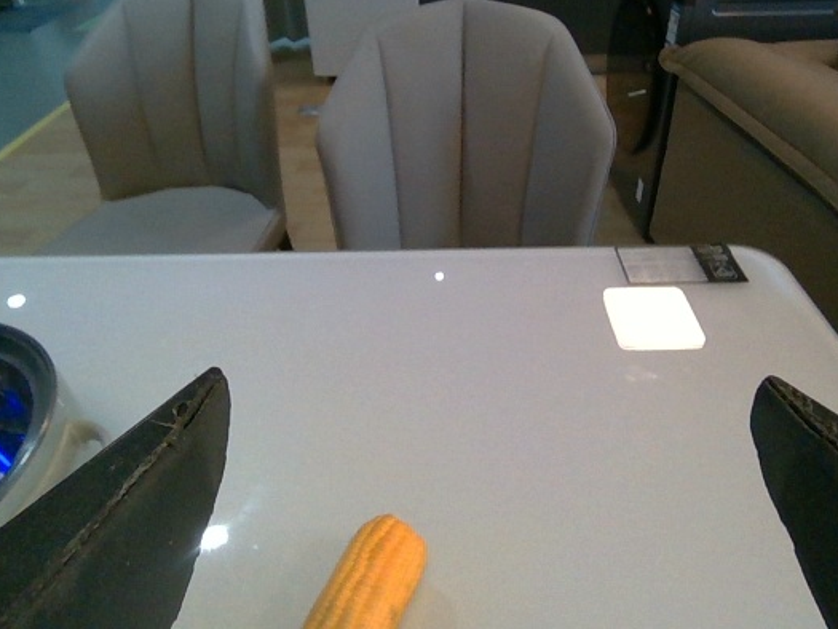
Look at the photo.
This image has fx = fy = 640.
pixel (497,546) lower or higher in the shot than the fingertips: Lower.
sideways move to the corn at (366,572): Left: 5.1 cm.
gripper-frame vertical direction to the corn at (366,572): Down.
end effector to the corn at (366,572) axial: 15.2 cm.
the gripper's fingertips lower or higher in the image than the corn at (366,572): Higher.
